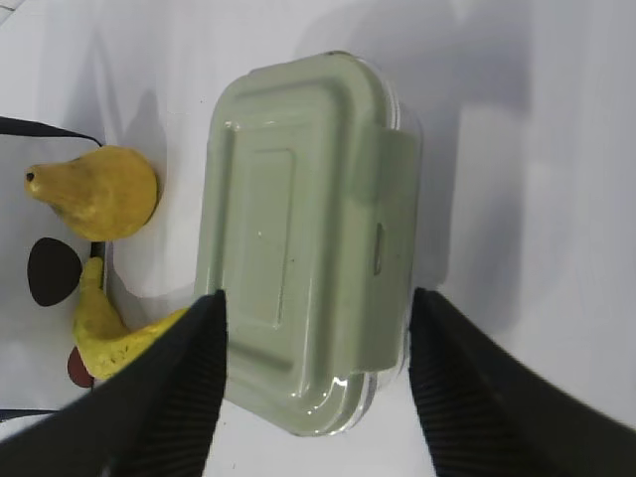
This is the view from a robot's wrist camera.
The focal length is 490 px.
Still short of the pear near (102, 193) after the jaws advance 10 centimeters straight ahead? Yes
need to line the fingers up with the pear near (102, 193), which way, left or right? left
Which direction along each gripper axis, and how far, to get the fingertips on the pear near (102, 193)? 14.0 centimeters left, 4.8 centimeters down, 21.5 centimeters forward
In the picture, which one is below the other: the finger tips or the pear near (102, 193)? The finger tips
